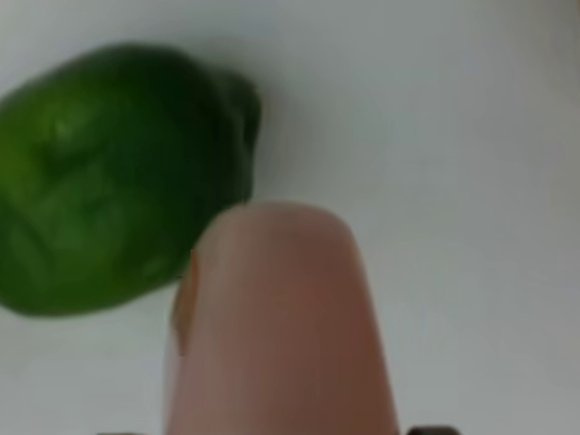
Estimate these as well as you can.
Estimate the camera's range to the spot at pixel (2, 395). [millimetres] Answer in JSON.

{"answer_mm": 295}

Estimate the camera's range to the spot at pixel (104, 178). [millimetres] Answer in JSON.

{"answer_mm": 209}

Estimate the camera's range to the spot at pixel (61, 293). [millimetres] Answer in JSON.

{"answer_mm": 218}

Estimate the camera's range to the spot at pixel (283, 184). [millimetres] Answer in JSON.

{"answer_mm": 291}

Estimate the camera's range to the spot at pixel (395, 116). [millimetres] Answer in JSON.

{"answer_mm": 290}

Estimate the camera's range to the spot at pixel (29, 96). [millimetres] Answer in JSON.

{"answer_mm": 215}

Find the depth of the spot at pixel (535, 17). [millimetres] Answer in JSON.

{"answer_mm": 289}

